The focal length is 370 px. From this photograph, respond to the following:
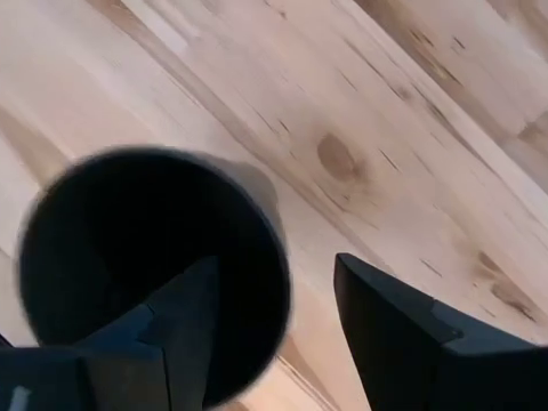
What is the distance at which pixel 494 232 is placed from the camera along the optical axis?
0.727 ft

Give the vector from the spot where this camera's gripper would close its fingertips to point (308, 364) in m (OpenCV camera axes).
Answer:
(0.020, 0.084, 0.130)

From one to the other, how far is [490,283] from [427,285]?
0.116 feet

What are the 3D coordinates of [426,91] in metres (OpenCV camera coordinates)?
(0.084, -0.063, 0.212)

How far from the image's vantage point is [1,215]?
0.777 ft

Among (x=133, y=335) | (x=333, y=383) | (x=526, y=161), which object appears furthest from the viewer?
(x=333, y=383)

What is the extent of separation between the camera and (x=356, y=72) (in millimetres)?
212

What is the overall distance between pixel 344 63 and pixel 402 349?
0.177 metres

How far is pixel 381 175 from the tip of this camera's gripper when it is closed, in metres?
0.131

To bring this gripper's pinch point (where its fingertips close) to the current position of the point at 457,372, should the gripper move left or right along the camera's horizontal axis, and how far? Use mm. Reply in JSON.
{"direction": "right", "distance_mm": 25}

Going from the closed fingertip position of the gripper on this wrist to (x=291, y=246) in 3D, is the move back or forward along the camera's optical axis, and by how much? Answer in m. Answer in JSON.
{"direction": "forward", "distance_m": 0.119}

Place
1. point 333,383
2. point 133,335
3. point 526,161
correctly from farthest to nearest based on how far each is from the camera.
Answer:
point 333,383 → point 526,161 → point 133,335

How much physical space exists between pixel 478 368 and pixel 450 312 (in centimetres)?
2.1

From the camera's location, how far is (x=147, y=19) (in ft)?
0.699

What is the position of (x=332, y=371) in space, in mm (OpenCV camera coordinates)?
(37, 106, 239)

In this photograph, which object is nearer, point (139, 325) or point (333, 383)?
point (139, 325)

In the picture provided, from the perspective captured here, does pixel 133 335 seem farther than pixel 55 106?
No

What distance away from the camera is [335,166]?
8.67 inches

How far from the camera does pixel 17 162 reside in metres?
0.231

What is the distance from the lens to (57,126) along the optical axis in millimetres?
225

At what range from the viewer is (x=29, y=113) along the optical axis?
0.225 m

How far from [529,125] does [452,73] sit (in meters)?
0.050

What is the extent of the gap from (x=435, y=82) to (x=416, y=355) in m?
0.183

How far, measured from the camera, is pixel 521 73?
0.683 ft

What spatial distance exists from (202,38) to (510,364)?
8.47 inches

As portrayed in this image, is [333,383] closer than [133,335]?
No

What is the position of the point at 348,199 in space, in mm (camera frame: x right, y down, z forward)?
(44, -4, 223)
